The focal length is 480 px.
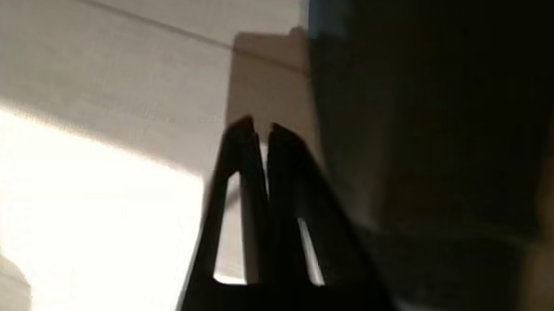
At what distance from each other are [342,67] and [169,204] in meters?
0.123

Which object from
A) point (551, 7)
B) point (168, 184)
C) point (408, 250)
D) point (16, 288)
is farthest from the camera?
point (16, 288)

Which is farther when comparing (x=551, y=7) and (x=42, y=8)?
(x=42, y=8)

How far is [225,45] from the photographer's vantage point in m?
0.242

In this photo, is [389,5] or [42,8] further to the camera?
[42,8]

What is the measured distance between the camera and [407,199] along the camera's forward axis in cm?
22.7

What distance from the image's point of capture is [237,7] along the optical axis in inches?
9.31

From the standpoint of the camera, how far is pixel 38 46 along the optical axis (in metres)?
0.261

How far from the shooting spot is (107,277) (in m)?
0.291

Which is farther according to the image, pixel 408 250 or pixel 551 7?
pixel 408 250

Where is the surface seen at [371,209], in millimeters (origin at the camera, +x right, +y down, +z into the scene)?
(43, 25, 230)

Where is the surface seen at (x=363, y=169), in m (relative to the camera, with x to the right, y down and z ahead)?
(0.039, 0.006, 0.227)

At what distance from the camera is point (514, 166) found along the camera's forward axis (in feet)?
0.709

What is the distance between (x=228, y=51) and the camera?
243 mm

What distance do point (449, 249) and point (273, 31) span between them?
13.2 cm

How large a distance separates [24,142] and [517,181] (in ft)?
0.869

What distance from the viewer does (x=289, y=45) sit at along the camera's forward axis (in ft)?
0.778

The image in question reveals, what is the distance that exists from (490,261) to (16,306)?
29.2 centimetres

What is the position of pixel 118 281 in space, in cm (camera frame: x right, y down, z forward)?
(-9.9, 7.9, 29.0)

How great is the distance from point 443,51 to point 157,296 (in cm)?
20.8

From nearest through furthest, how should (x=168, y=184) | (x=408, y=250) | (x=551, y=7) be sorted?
(x=551, y=7), (x=408, y=250), (x=168, y=184)

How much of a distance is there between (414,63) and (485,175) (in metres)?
0.058

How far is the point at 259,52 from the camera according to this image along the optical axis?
0.241 meters
